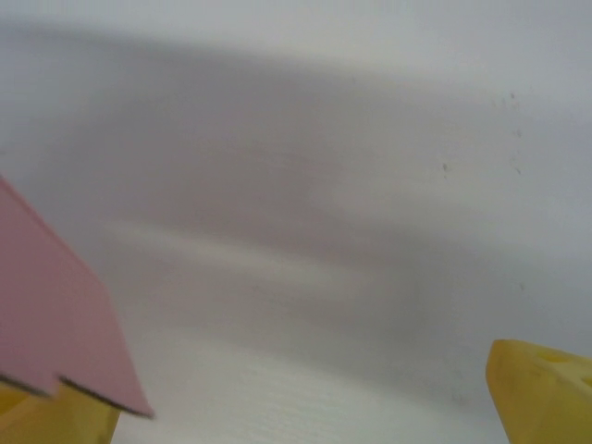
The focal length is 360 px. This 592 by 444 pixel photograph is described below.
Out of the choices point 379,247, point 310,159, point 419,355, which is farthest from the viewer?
point 310,159

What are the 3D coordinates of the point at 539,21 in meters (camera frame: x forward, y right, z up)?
(0.261, 0.176, 0.146)

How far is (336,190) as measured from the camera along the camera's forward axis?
0.762 ft

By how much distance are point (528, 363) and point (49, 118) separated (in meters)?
0.348

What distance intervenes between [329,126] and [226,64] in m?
0.104

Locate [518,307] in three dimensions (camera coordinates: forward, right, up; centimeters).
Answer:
(19.2, 11.9, -4.6)

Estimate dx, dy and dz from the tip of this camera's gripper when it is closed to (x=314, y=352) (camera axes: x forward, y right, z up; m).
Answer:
(0.104, 0.008, -0.036)

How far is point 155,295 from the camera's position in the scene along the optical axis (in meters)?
0.222

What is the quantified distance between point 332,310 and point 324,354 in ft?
0.080

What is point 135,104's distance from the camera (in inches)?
11.11

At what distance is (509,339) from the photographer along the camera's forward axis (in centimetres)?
18.8

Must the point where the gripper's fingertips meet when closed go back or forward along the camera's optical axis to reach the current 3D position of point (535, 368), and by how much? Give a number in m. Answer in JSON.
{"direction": "back", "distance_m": 0.018}

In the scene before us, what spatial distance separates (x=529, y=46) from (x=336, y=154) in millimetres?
160

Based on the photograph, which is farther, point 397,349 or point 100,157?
point 100,157

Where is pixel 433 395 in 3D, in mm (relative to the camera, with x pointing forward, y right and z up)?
(183, 69, -88)

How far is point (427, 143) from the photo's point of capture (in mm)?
236

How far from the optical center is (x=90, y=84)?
0.976 feet

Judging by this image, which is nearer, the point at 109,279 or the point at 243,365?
the point at 243,365

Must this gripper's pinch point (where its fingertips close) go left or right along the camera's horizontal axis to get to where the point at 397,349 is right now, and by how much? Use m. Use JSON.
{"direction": "right", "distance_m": 0.052}

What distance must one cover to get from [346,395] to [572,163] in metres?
0.193

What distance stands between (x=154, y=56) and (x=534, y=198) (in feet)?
0.990

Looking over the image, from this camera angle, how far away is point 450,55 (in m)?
0.260

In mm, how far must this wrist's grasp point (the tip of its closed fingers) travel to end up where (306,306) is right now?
115

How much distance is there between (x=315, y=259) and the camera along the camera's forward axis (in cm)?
21.7

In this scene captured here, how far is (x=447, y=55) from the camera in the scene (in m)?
0.260

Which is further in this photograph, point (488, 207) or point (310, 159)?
point (310, 159)

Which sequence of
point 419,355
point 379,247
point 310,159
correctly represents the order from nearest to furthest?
point 419,355, point 379,247, point 310,159
